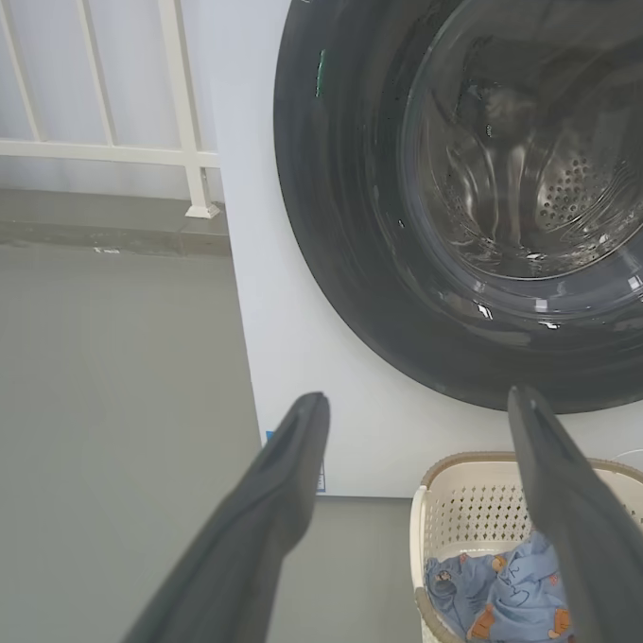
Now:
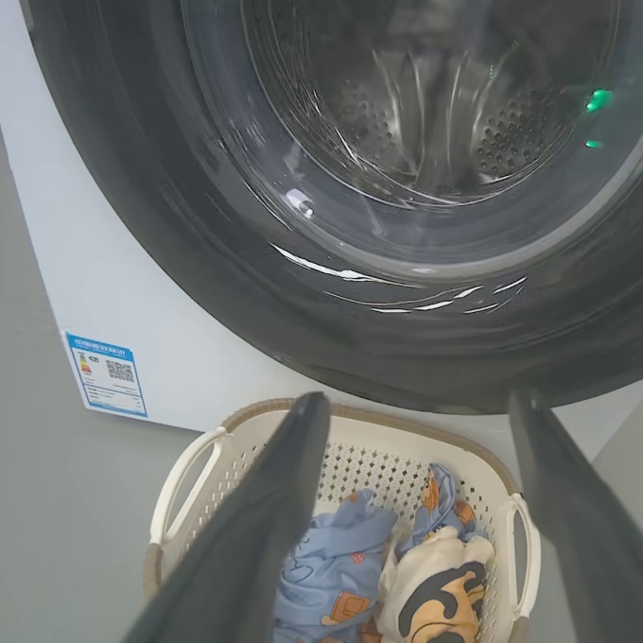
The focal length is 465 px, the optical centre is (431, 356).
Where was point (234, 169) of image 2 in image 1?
[425, 278]
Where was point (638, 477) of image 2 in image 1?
out of view
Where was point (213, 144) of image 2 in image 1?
[411, 262]
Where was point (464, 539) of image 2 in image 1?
hidden
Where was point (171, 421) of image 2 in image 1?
[350, 492]
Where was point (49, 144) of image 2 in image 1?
[277, 282]
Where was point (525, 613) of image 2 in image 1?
out of view
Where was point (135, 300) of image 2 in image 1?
[330, 392]
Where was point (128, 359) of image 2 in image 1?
hidden
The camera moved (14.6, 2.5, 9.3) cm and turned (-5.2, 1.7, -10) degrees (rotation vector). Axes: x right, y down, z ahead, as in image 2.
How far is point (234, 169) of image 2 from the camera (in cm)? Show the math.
Same point in image 1: (425, 278)
Lens distortion: small
Corrected for the turn = (425, 278) rotated by (5.2, -1.7, 10) degrees = (429, 233)
Parallax in x = 429 − 234 = 195 px
Pixels from centre = 429 − 431 = -2 px
Depth = (focal length × move right − pixels from centre × move ahead) / parallax = (465 × 14.6 − (-2) × 9.3) / 195 = (6789 − (-18.6)) / 195 = 6807.6 / 195 = 34.9 cm
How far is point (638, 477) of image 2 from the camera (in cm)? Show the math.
Same point in image 1: out of view, so can't triangulate
Estimated depth ≈ 71.7 cm
